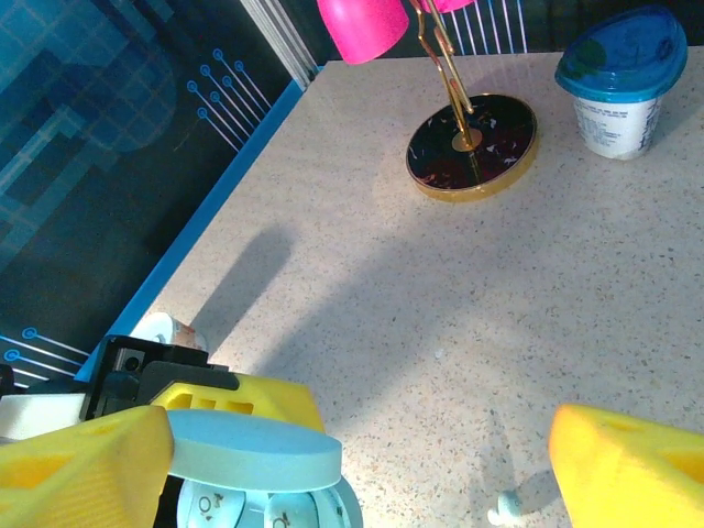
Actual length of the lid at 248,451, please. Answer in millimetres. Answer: 39
